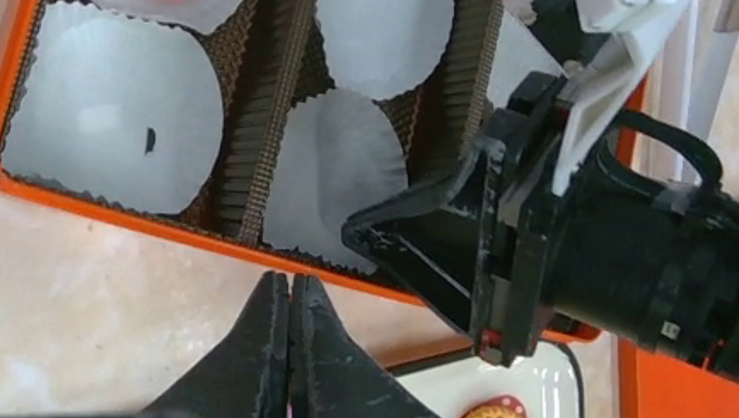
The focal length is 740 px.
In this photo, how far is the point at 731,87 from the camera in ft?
1.93

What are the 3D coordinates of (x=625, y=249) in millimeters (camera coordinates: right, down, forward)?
(83, 13, 253)

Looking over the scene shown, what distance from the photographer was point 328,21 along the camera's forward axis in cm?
35.6

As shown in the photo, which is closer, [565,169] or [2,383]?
[565,169]

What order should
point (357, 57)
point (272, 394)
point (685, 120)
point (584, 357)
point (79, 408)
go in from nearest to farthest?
point (272, 394) → point (79, 408) → point (357, 57) → point (584, 357) → point (685, 120)

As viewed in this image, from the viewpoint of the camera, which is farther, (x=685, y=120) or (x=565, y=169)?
(x=685, y=120)

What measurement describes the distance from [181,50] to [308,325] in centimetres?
23.3

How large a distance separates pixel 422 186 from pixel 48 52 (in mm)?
163

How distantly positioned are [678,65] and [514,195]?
0.37 m

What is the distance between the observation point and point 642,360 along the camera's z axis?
52.2 cm

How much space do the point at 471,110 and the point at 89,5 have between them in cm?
18.6

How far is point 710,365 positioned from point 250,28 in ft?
0.74

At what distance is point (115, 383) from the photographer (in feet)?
1.02

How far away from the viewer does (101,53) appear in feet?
0.97

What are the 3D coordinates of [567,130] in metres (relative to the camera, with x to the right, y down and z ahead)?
(0.061, -0.025, 0.237)

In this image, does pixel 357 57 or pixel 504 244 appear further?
pixel 357 57

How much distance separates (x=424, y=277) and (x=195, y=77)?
5.26 inches

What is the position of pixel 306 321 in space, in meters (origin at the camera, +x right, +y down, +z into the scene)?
(-0.010, 0.017, 0.115)

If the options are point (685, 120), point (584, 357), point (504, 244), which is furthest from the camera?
point (685, 120)

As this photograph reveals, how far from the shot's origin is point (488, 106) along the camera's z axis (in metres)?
0.38

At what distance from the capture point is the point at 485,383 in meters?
0.43

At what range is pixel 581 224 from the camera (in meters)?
0.26

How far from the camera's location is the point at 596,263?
256mm
